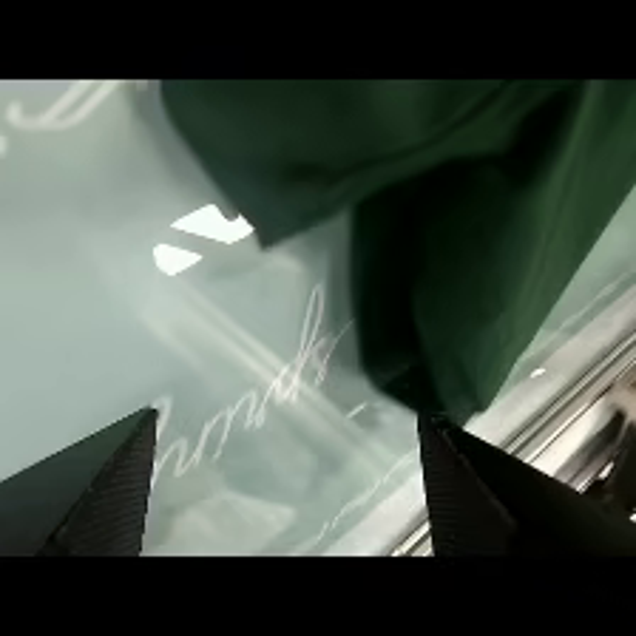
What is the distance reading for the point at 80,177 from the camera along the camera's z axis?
160mm

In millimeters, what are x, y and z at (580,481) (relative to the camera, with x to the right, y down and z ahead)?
(231, 124, 555)

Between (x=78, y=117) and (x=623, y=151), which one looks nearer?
(x=78, y=117)

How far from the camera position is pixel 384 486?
341 millimetres

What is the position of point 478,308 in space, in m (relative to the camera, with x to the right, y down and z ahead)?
(0.073, -0.008, 0.272)

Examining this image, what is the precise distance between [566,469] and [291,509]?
32.5cm

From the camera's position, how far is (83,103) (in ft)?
0.50

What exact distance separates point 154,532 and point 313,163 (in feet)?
0.45

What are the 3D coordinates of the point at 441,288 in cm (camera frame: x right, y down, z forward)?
(5.5, -1.5, 25.7)

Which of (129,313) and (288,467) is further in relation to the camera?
(288,467)

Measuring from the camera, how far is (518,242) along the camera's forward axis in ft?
0.86

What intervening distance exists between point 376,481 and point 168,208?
19.9cm

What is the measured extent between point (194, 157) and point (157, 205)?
16 mm

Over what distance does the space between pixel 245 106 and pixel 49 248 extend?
0.06m

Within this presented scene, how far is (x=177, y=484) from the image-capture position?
0.24 m

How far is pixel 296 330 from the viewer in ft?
0.79

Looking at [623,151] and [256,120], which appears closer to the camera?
[256,120]

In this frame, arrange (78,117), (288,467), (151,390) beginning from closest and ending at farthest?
1. (78,117)
2. (151,390)
3. (288,467)

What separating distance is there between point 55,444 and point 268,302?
3.07 inches

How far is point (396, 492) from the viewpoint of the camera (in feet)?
1.16

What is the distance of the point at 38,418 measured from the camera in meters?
0.18

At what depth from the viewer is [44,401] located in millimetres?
183

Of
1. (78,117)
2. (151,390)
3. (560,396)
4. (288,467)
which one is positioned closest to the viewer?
(78,117)
